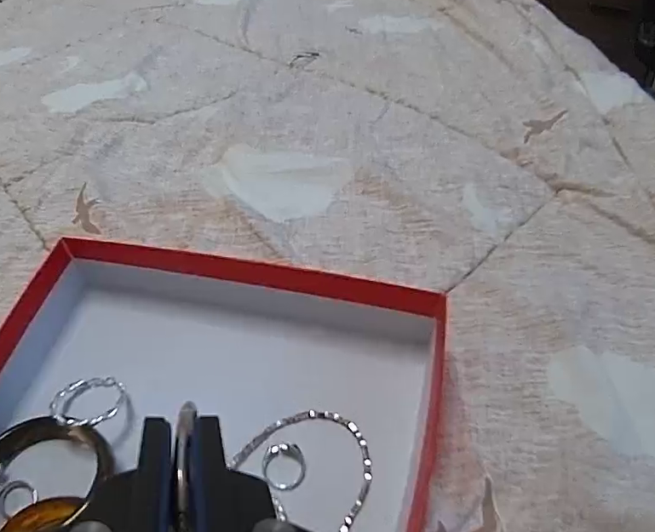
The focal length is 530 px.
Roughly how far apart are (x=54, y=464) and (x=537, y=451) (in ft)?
0.732

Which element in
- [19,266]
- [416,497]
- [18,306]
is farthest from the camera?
[19,266]

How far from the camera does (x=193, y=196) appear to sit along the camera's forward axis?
334mm

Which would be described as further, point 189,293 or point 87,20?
point 87,20

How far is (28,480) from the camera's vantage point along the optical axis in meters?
0.200

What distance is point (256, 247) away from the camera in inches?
11.94

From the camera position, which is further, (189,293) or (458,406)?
(189,293)

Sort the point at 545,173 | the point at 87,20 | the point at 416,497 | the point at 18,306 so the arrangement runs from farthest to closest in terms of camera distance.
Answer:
the point at 87,20, the point at 545,173, the point at 18,306, the point at 416,497

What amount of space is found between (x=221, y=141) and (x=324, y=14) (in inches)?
12.85

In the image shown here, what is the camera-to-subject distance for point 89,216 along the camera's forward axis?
323 millimetres

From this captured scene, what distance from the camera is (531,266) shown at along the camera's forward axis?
0.963ft

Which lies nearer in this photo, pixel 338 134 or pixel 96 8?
pixel 338 134

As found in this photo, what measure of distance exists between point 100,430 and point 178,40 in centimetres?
49.6

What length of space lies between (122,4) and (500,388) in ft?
2.540

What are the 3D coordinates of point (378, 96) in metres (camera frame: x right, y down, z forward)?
(0.050, -0.145, 0.440)

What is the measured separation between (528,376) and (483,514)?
0.073 meters

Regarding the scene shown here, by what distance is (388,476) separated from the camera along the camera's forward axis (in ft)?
0.709

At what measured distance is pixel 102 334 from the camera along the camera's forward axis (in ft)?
0.861

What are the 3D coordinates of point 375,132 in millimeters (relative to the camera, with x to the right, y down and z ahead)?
(40, -101, 393)

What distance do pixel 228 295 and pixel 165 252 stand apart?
0.039 m

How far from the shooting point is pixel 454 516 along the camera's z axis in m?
0.196

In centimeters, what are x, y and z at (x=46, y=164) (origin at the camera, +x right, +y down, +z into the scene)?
(-22.7, -8.8, 38.1)

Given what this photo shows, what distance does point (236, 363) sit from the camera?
252 mm
